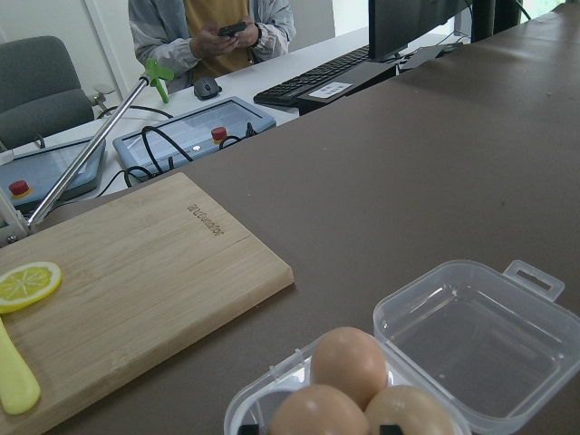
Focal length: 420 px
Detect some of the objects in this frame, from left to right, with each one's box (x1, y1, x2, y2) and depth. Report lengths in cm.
wooden cutting board: [0, 174, 294, 435], 36.5 cm
lemon slice: [0, 262, 62, 314], 35.9 cm
black computer mouse: [194, 77, 222, 100], 114.1 cm
clear plastic egg container: [224, 339, 471, 435], 23.7 cm
black keyboard: [253, 45, 369, 107], 98.1 cm
brown egg: [267, 385, 369, 435], 16.7 cm
brown egg: [310, 327, 387, 410], 22.2 cm
brown egg: [365, 385, 454, 435], 19.2 cm
black computer monitor: [368, 0, 472, 61], 74.3 cm
clear plastic egg container: [373, 260, 580, 435], 27.5 cm

